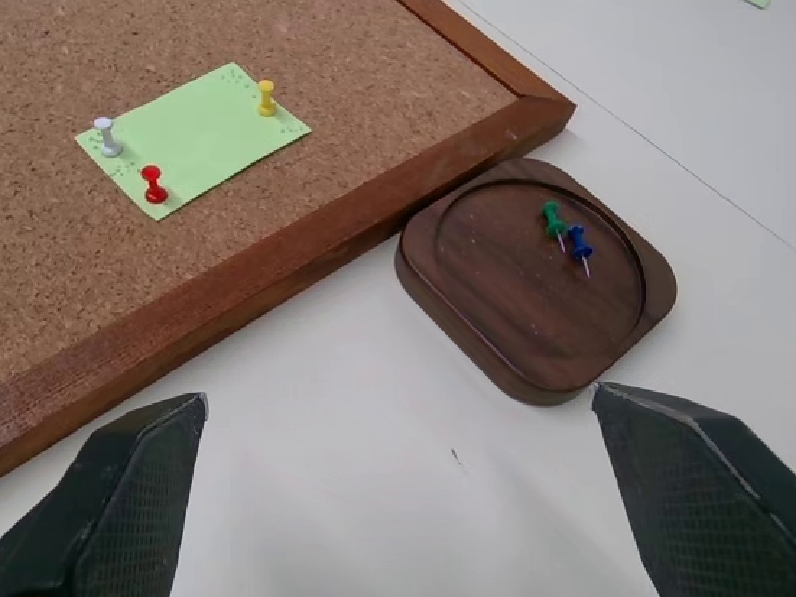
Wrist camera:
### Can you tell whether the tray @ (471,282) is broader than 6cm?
yes

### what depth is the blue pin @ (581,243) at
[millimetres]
215mm

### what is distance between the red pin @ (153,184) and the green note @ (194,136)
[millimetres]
34mm

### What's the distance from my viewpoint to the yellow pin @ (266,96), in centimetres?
22.3cm

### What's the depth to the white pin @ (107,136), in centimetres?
20.5cm

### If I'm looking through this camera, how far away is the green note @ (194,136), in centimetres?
21.9cm

